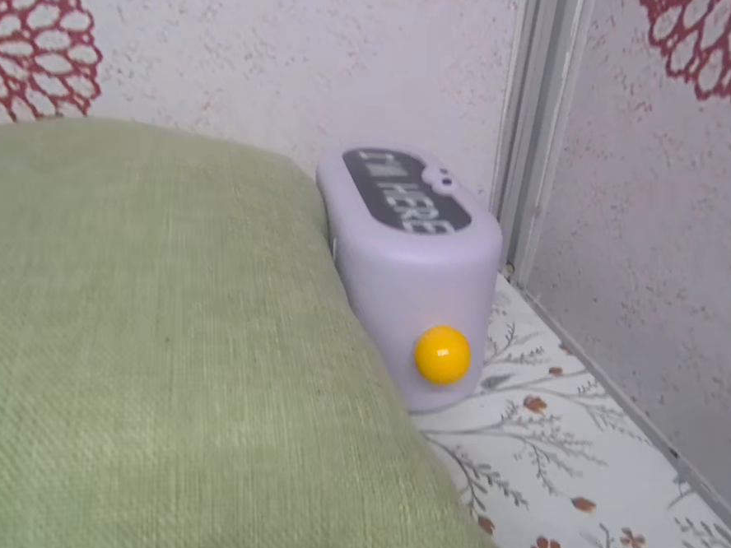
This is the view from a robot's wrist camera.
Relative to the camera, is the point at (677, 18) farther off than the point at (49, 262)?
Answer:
yes
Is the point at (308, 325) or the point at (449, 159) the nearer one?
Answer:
the point at (308, 325)
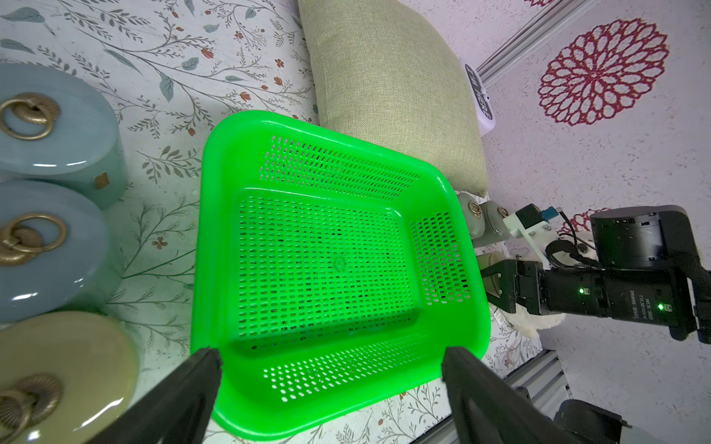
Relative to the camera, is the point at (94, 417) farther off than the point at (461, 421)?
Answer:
yes
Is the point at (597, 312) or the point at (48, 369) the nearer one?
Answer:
the point at (48, 369)
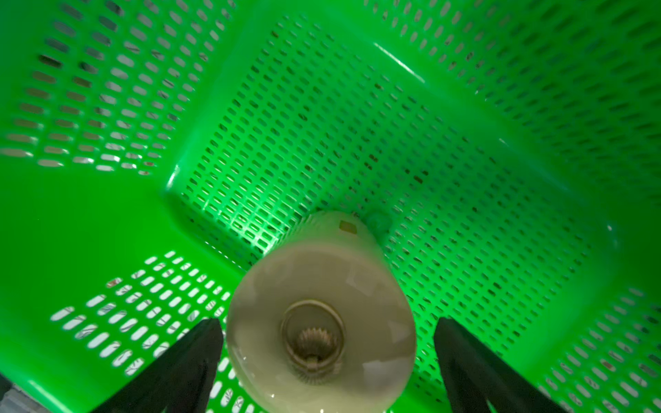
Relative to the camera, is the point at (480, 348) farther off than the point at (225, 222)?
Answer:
no
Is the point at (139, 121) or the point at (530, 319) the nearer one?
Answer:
the point at (139, 121)
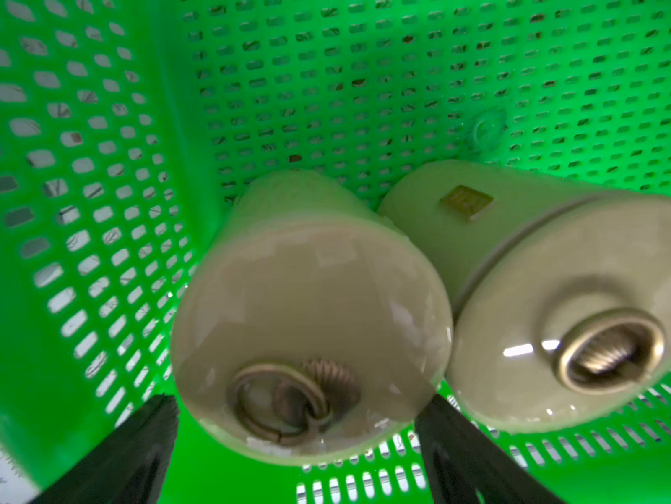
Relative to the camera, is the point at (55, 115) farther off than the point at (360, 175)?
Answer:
no
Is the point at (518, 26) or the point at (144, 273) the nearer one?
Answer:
the point at (144, 273)
